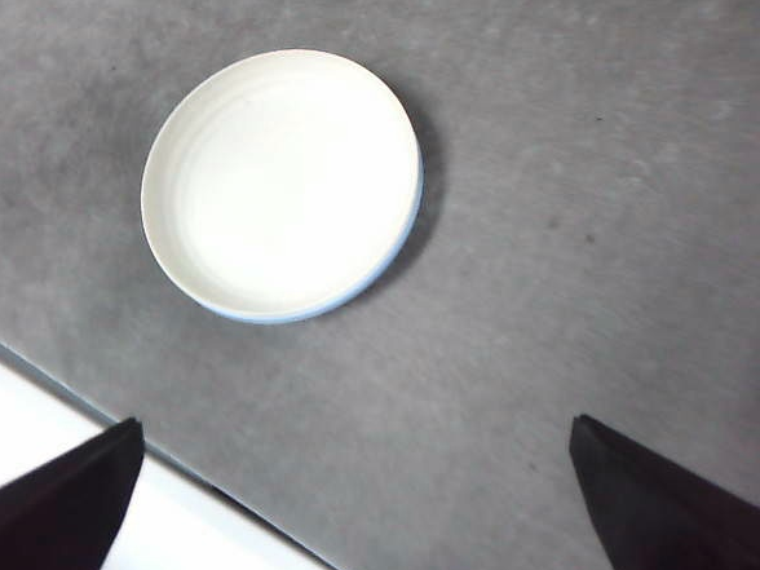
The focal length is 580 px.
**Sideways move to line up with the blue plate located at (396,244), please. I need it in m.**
0.025 meters right

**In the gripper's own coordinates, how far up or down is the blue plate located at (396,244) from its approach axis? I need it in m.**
0.034 meters down

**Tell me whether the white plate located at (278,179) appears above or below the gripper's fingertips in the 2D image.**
above

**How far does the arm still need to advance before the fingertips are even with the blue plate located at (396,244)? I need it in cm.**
26.0 centimeters

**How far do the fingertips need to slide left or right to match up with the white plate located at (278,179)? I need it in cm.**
5.8 centimeters left

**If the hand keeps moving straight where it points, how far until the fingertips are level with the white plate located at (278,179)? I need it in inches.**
13.0 inches

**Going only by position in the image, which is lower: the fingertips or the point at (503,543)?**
the point at (503,543)

